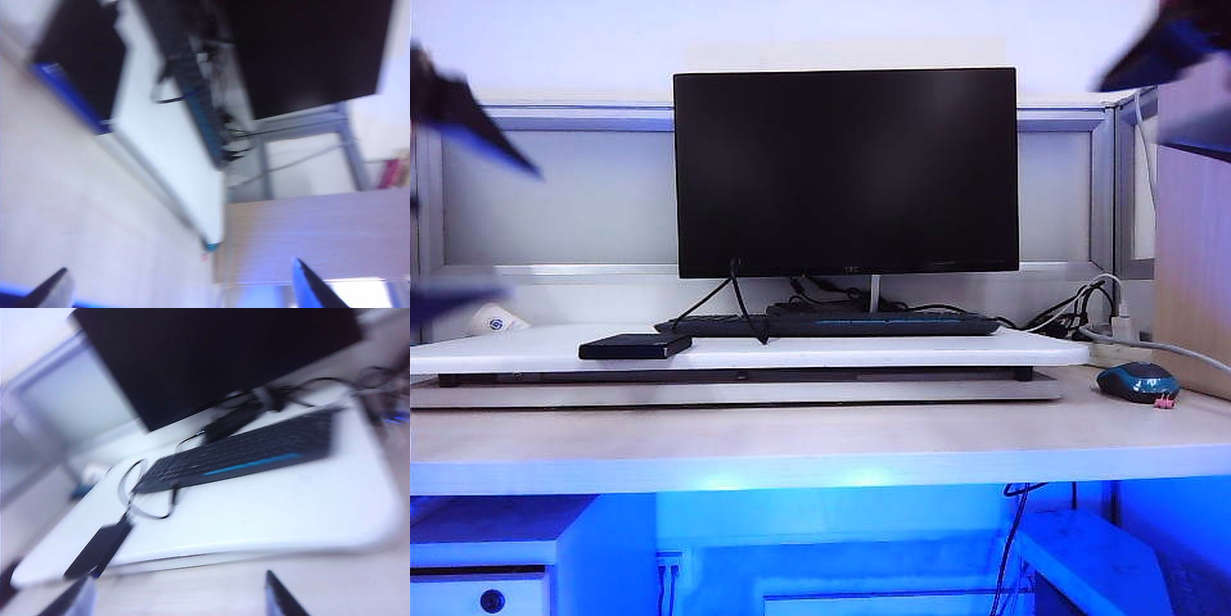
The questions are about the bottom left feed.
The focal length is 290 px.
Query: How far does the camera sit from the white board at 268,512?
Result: 0.396 metres
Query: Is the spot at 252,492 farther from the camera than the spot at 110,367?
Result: nope
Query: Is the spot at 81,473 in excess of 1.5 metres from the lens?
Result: nope
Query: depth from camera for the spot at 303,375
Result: 0.671 metres
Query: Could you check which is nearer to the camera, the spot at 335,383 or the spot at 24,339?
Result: the spot at 335,383
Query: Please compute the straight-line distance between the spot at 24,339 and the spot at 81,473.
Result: 0.459 metres
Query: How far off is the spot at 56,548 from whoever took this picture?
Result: 0.623 metres
